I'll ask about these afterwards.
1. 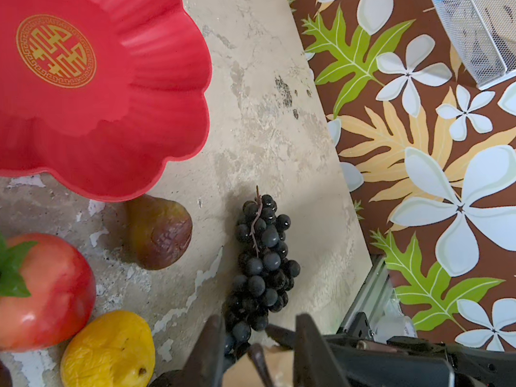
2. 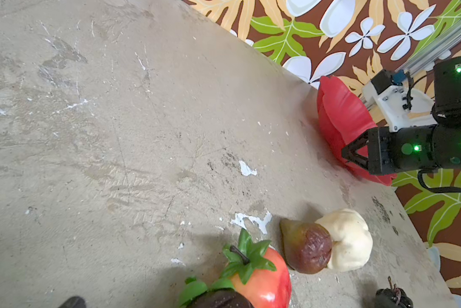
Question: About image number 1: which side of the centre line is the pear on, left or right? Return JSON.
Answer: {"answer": "left"}

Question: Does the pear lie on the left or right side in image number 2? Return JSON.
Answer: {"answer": "right"}

